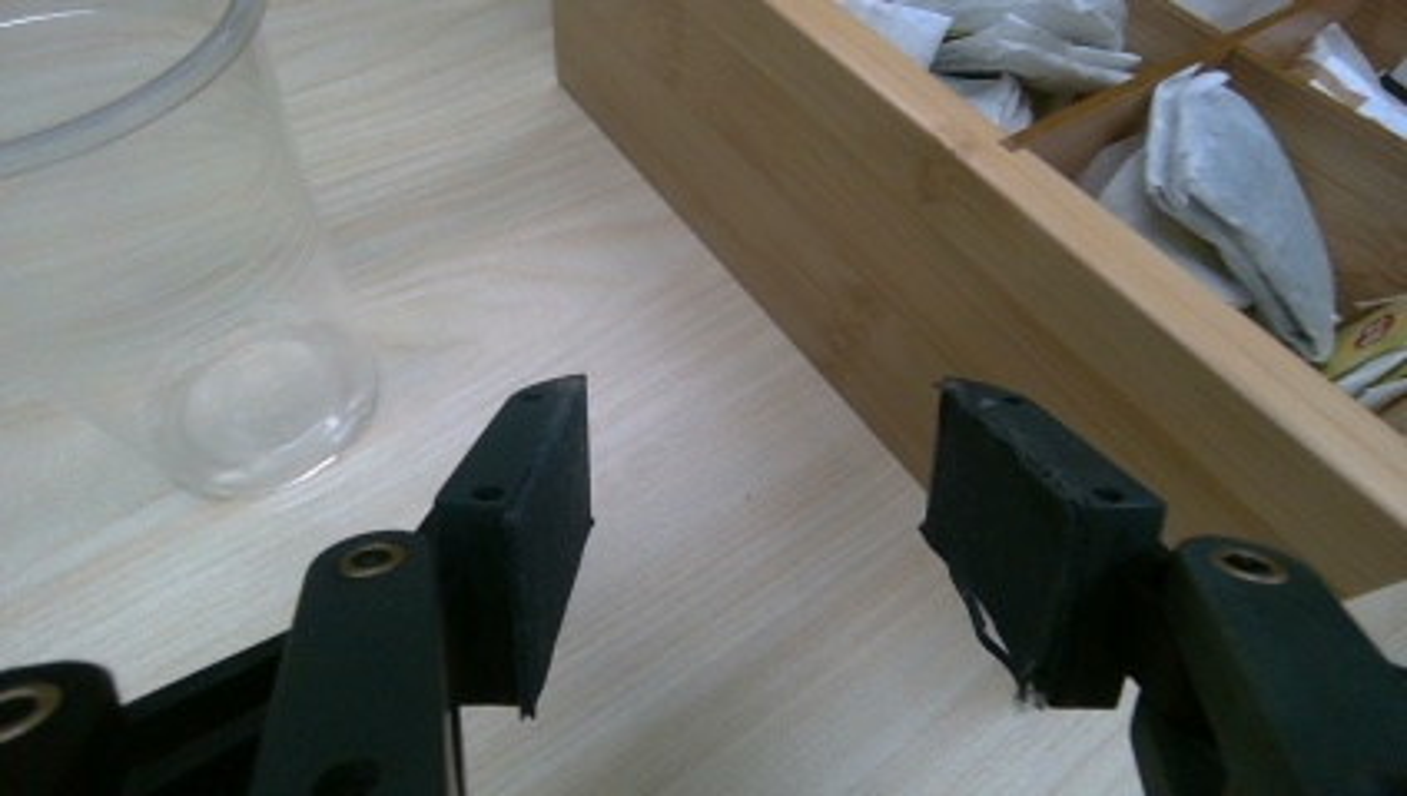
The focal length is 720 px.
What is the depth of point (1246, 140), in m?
0.120
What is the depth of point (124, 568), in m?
0.141
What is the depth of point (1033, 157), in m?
0.119
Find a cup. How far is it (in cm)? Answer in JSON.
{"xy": [207, 356], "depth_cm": 11.7}
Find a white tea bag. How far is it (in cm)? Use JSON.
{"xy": [1222, 184], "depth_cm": 11.6}
